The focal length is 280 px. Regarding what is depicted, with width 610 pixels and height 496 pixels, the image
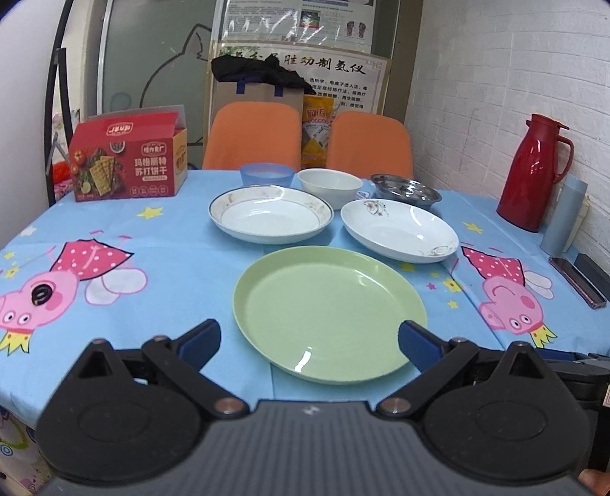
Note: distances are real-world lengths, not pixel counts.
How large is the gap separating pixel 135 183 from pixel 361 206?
16.03 inches

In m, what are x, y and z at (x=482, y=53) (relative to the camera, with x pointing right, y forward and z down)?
(0.635, 0.740, -0.761)

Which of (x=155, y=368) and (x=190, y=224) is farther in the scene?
(x=190, y=224)

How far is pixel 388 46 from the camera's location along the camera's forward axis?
1208 millimetres

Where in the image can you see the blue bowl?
(266, 175)

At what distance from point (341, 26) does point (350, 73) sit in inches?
11.14

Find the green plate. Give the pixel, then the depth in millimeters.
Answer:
[329, 314], 269 millimeters

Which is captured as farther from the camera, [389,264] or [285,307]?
[389,264]

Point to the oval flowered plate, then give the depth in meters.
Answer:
[400,231], 0.446 meters

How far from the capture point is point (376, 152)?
1082 millimetres

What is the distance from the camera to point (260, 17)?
1072 millimetres

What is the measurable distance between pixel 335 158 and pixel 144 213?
802mm

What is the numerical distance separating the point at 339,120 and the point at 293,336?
1.00m

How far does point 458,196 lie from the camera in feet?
2.28

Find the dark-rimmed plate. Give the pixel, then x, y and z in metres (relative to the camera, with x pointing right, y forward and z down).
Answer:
(270,215), at (-0.069, 0.437, -0.060)

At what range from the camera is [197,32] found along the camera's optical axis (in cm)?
107.8

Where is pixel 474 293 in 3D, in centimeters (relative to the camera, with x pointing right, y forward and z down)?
(20.2, 31.9, 5.0)

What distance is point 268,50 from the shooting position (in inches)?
46.61

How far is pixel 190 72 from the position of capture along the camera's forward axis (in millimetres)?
1203

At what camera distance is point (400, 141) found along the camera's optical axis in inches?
43.02

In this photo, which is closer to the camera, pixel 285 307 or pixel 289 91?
pixel 285 307
